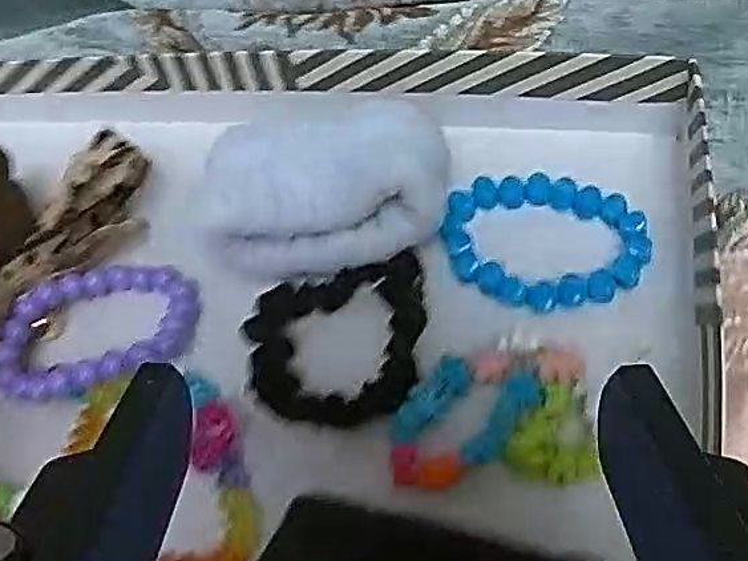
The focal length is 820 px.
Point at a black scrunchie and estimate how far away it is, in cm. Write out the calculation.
Position in the image: (400, 283)
Edges: (250, 373), (425, 326)
Size in pixels = sqrt((425 - 250)^2 + (373 - 326)^2) = 181 px
Physical size: about 5.6 cm
Distance = focal length * physical size / size in pixels = 820 * 5.6 / 181 = 25.4 cm
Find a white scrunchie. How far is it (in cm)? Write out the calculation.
Position in the image: (348, 186)
Edges: (203, 211), (448, 172)
Size in pixels = sqrt((448 - 203)^2 + (211 - 172)^2) = 248 px
Physical size: about 8.0 cm
Distance = focal length * physical size / size in pixels = 820 * 8.0 / 248 = 26.5 cm
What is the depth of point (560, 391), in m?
0.217
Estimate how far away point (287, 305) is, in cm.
25.6
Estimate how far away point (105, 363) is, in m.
0.253
